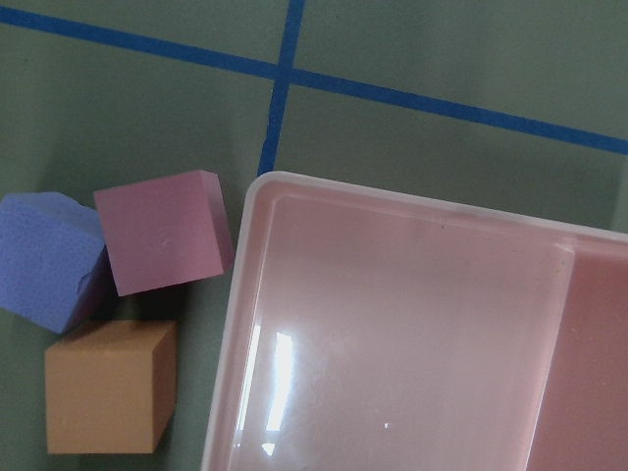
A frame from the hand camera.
Q: Find the difference in distance from the camera, the pink tray near (412, 333) versus point (150, 340).
Options: 10 centimeters | 5 centimeters | 2 centimeters
A: 5 centimeters
Q: Can you tell how far point (78, 126) is from the camera?
Options: 30 centimeters | 47 centimeters
A: 30 centimeters
Q: What's the distance to point (228, 77) from the camera position?
Options: 18 centimeters | 30 centimeters
A: 30 centimeters
Q: I want to know how far point (78, 126) is from the pink tray near (412, 333).
Options: 7 centimeters | 11 centimeters | 17 centimeters | 27 centimeters
A: 27 centimeters
Q: How far does point (363, 59) lie from the point of view of this shot?
Options: 20 centimeters | 30 centimeters
A: 30 centimeters
Q: From point (363, 59), how far is point (273, 139)?
Options: 14 centimeters | 39 centimeters | 23 centimeters | 8 centimeters
A: 8 centimeters
